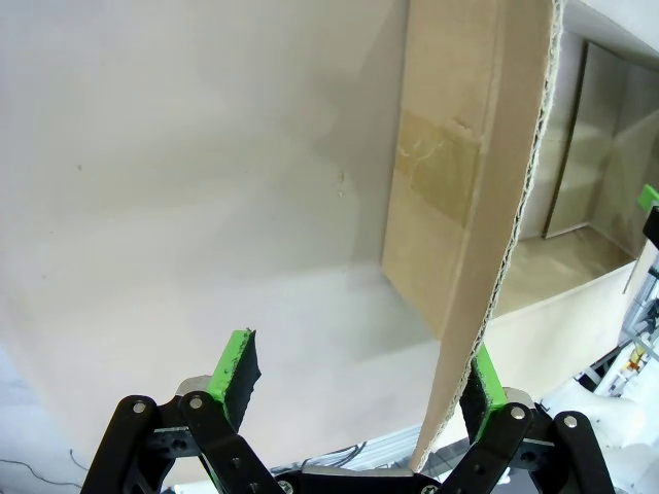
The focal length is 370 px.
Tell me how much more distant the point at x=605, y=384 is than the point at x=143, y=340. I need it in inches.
45
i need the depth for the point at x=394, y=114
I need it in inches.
11
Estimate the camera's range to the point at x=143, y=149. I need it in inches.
9
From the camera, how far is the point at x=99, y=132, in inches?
8
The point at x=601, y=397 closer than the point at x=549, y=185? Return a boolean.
false
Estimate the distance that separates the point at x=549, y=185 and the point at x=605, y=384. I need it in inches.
67
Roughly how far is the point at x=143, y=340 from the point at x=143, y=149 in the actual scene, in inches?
7
